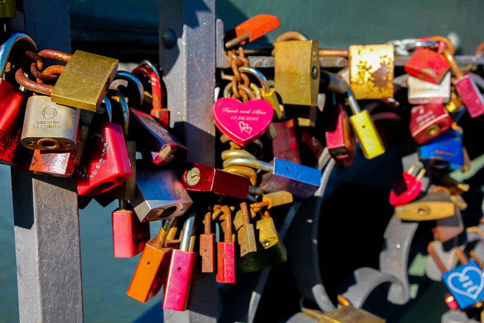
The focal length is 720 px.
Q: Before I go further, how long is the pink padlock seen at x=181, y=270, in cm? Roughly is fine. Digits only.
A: 7
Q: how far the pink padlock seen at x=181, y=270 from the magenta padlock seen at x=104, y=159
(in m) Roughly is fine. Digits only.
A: 0.10
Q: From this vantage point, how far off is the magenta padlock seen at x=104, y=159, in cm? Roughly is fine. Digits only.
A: 44
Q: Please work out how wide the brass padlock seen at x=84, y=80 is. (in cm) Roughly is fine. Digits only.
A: 4
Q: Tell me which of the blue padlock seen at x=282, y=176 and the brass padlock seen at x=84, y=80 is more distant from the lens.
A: blue padlock
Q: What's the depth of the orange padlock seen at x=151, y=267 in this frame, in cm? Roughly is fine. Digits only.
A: 50
